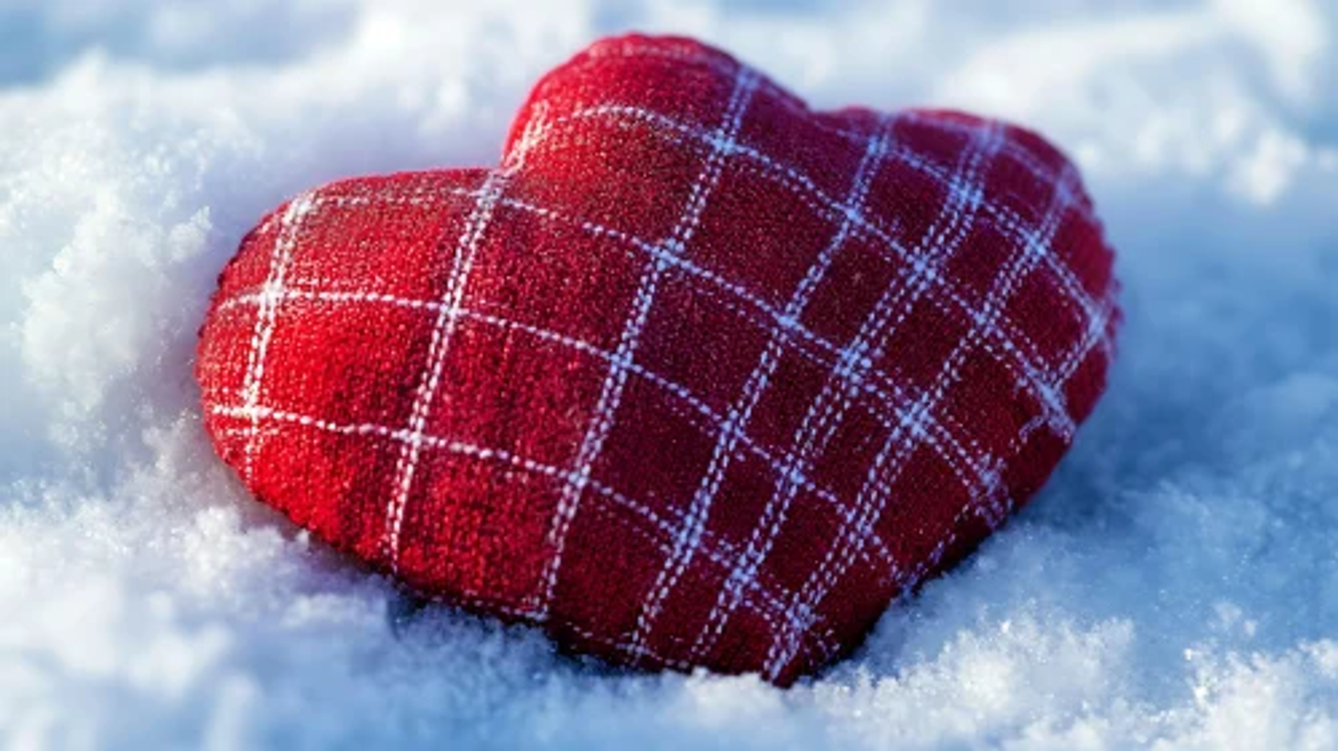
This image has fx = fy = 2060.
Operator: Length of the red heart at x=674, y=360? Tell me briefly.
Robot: The maximum extent of the red heart at x=674, y=360 is roughly 98 millimetres.
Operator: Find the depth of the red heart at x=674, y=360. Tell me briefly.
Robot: The distance between the lens and the red heart at x=674, y=360 is 218 millimetres.
